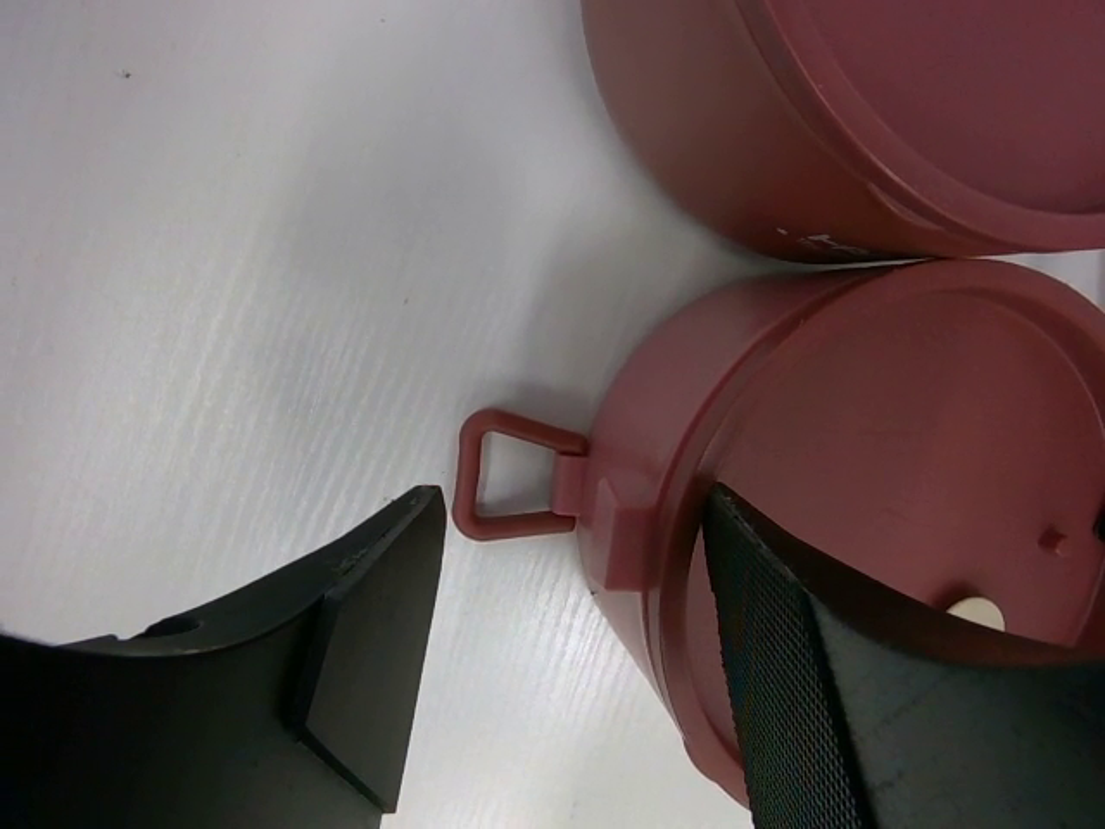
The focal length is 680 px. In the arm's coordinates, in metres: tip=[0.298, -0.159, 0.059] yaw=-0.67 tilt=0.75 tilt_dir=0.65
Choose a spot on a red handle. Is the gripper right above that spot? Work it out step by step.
Red handle: at (486, 527)
Going straight down, the gripper lands at: (527, 454)
Error right in the image ≈ -0.013 m
Error up in the image ≈ -0.021 m
Image right, in the arm's axes = (cos(yaw), sin(yaw)) = (cos(-0.67), sin(-0.67)) = (0.784, -0.621)
Image up, in the arm's axes = (-sin(yaw), cos(yaw)) = (0.621, 0.784)
Move = error right × image right + error up × image up = -0.013 × (0.784, -0.621) + (-0.021) × (0.621, 0.784) = (-0.023, -0.008) m
Target = tip + move = (0.298, -0.159) + (-0.023, -0.008) = (0.275, -0.167) m
Length of the move = √((-0.023)² + (-0.008)²) = 0.024 m
Lined up (within 0.02 m)? 0.024 ≥ 0.02, so no
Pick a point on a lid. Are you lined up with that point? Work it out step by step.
Lid: at (964, 102)
Going straight down, the gripper lands at: (527, 454)
Error right in the image ≈ 0.070 m
Error up in the image ≈ 0.079 m
Image right, in the arm's axes = (cos(yaw), sin(yaw)) = (cos(-0.67), sin(-0.67)) = (0.784, -0.621)
Image up, in the arm's axes = (-sin(yaw), cos(yaw)) = (0.621, 0.784)
Move = error right × image right + error up × image up = 0.070 × (0.784, -0.621) + 0.079 × (0.621, 0.784) = (0.104, 0.018) m
Target = tip + move = (0.298, -0.159) + (0.104, 0.018) = (0.402, -0.141) m
Length of the move = √(0.104² + 0.018²) = 0.106 m
Lined up (within 0.02 m)? 0.106 ≥ 0.02, so no
